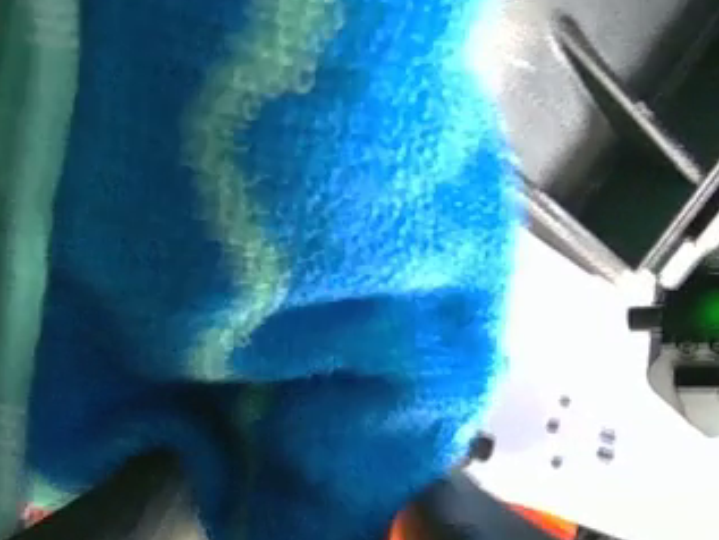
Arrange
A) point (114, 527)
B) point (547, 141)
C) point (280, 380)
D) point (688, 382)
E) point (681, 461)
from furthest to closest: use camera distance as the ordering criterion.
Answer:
point (681, 461), point (688, 382), point (547, 141), point (280, 380), point (114, 527)

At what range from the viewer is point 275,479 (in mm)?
114

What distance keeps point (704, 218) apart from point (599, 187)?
22 millimetres

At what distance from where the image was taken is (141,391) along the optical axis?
0.379 feet

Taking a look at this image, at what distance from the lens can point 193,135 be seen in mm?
99

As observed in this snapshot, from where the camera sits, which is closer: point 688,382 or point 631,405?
point 688,382

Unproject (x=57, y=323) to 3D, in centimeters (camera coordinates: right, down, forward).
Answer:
(-4.0, 0.7, 11.4)

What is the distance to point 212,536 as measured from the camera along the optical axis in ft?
0.41

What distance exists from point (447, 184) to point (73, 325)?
2.03 inches

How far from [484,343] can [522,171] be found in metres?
0.05

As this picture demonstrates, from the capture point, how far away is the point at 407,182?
100 mm

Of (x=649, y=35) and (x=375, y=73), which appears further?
(x=649, y=35)

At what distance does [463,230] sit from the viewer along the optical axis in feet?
0.34

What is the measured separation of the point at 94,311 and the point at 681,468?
0.39 metres

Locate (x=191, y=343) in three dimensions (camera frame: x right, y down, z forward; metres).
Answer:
(-0.020, 0.009, 0.107)

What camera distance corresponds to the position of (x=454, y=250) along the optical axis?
0.10m

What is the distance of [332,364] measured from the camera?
10.7 centimetres

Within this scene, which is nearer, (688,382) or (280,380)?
(280,380)

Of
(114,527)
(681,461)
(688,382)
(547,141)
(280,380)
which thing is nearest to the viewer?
(114,527)

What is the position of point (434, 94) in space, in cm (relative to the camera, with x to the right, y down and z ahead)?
(0.8, -1.9, 9.7)

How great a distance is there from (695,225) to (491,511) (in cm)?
9.3

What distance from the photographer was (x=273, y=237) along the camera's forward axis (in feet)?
0.33
